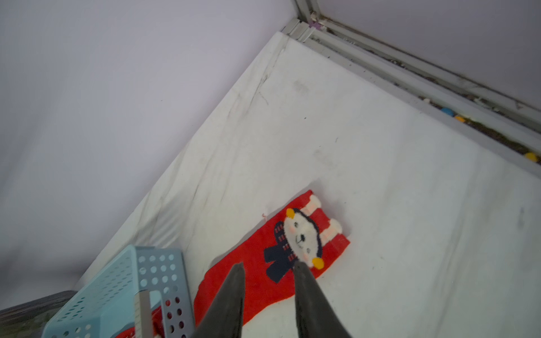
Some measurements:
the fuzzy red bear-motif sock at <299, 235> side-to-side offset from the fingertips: 1.5 inches to the right
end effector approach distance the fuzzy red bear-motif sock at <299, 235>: 4.1 inches
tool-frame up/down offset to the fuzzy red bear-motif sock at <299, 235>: 3.2 inches down
